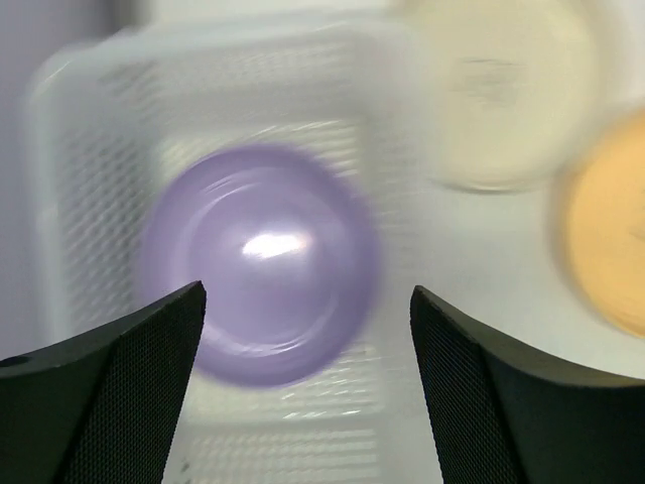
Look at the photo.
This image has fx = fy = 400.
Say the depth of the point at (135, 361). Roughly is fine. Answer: 9 cm
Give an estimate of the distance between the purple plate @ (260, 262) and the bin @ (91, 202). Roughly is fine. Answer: 14 cm
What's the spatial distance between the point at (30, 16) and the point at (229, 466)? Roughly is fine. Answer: 37 cm
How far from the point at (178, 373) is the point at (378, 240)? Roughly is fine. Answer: 23 cm
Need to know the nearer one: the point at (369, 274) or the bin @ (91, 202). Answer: the bin @ (91, 202)
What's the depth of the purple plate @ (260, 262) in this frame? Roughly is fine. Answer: 35 cm
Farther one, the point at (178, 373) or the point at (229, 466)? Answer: the point at (229, 466)
